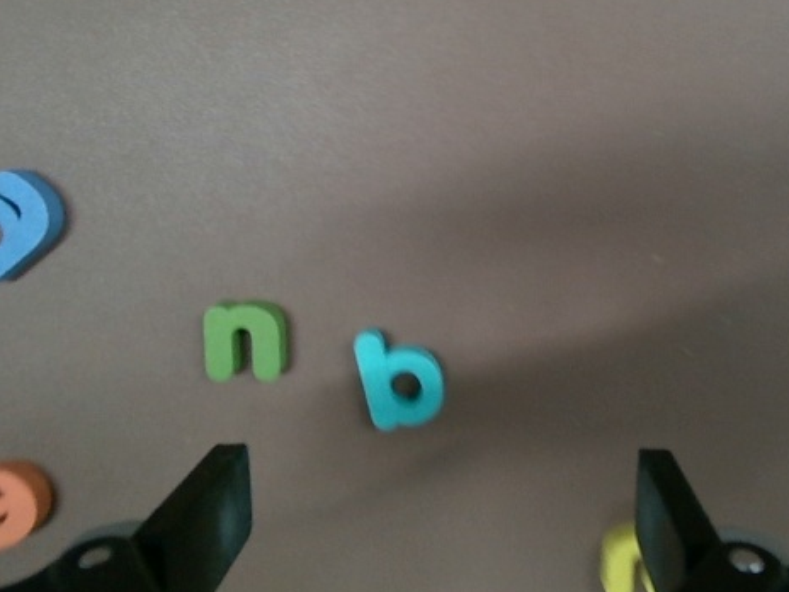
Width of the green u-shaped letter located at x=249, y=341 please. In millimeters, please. about 26 mm
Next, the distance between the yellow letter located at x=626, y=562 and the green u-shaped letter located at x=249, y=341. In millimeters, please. about 145 mm
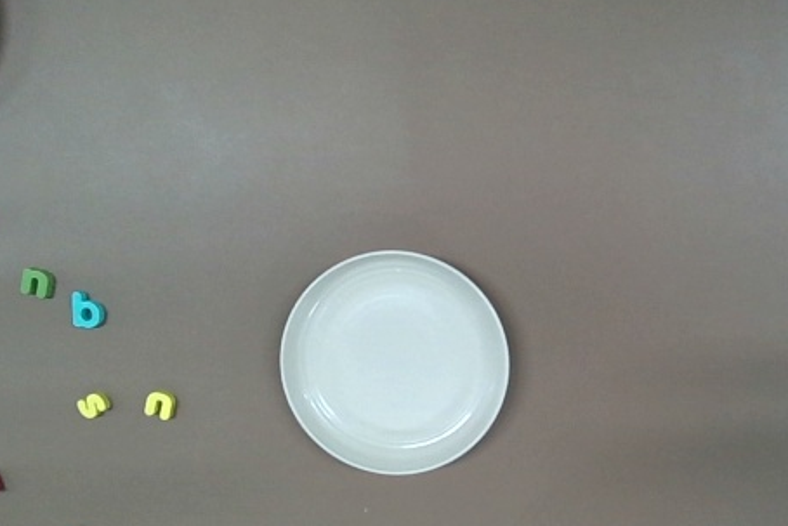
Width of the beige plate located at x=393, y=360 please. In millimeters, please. about 200 mm
